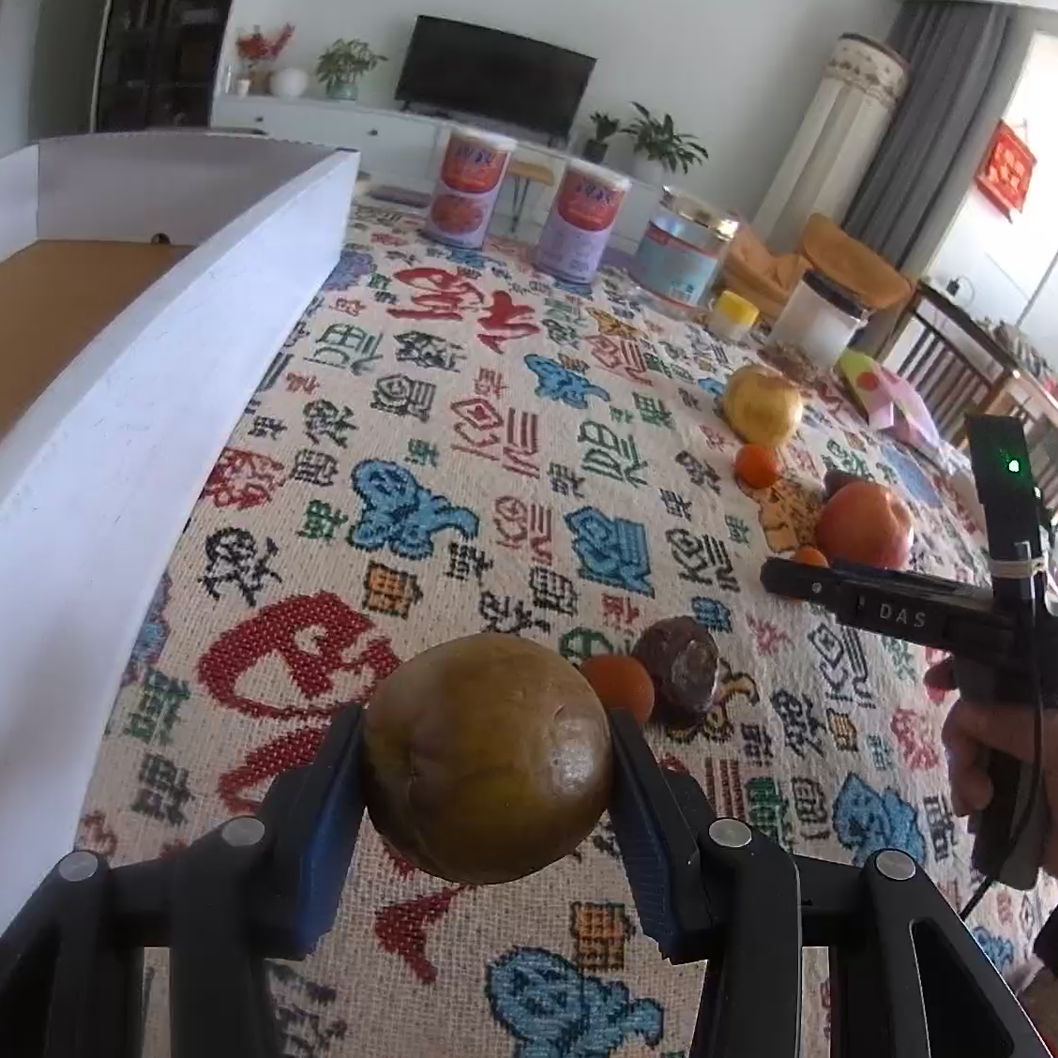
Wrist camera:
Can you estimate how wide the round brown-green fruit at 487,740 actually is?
4.3 centimeters

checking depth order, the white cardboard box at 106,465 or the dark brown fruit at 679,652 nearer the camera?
the white cardboard box

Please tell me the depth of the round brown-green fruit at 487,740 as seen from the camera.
8.8 centimeters

